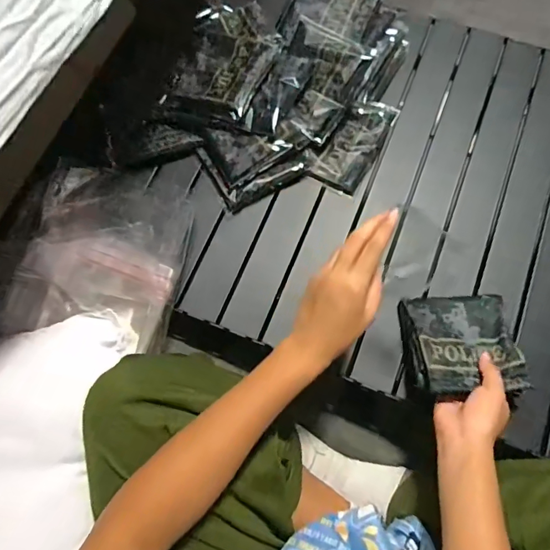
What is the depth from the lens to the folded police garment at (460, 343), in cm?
52.0
